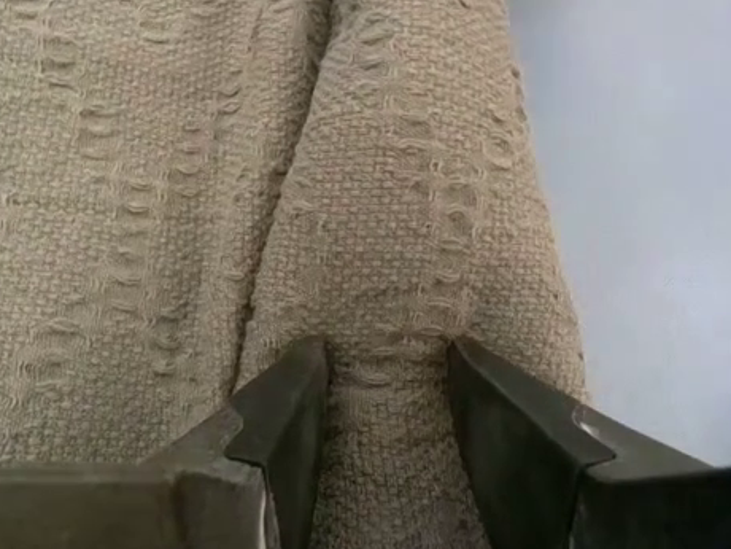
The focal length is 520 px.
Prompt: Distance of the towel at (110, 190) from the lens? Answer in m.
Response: Close to 0.131 metres.

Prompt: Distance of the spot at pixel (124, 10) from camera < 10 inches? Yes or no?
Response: Yes

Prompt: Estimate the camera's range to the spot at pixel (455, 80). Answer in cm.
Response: Looks like 11.6 centimetres.

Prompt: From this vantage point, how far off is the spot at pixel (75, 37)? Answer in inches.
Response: The camera is 5.3 inches from the spot at pixel (75, 37).

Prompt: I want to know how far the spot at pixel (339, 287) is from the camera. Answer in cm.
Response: That's 10.7 centimetres.

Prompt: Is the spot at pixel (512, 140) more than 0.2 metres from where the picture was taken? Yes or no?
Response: No

